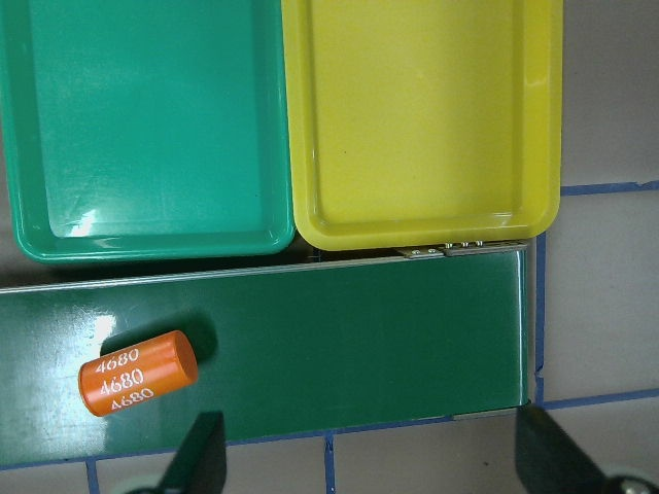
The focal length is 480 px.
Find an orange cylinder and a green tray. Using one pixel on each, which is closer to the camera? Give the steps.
Orange cylinder: at (129, 376), depth ≈ 38.6 cm
Green tray: at (145, 133), depth ≈ 44.7 cm
Comparison: 38.6 < 44.7
Closer: orange cylinder
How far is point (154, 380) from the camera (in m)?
0.39
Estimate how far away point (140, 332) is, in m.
0.41
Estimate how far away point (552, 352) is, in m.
0.53
